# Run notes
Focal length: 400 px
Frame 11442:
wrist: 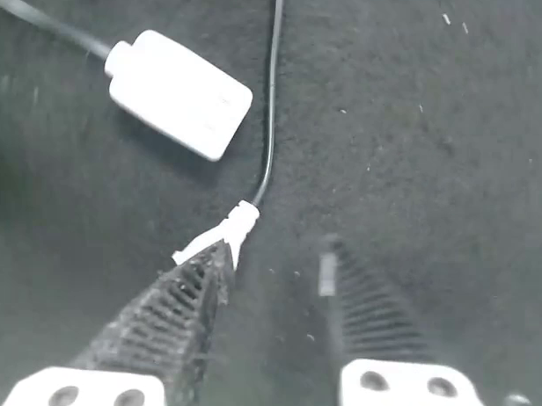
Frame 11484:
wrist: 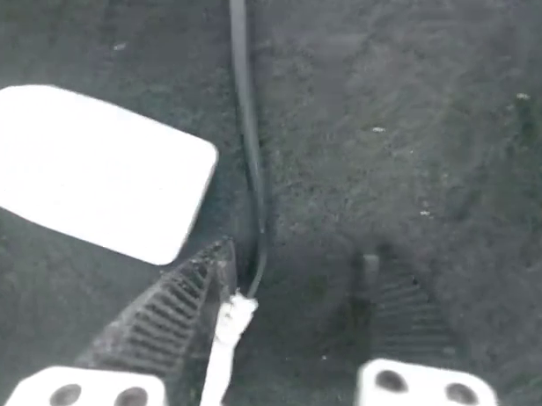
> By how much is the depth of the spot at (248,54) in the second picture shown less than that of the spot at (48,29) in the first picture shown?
6.3 cm
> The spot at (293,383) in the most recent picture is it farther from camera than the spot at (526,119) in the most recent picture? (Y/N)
Y
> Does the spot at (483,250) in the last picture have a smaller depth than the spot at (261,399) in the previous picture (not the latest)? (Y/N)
Y
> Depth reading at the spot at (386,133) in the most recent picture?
10.4 cm
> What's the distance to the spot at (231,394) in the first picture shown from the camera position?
17.9 cm
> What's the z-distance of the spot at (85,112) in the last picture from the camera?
9.7 cm
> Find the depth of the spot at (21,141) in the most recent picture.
9.7 cm
